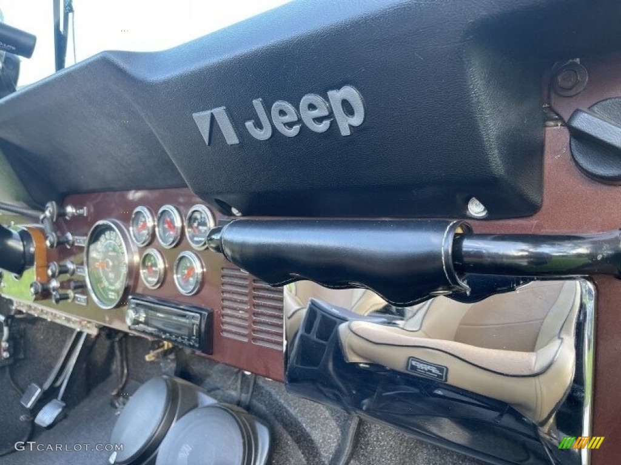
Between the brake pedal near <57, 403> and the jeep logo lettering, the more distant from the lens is the brake pedal.
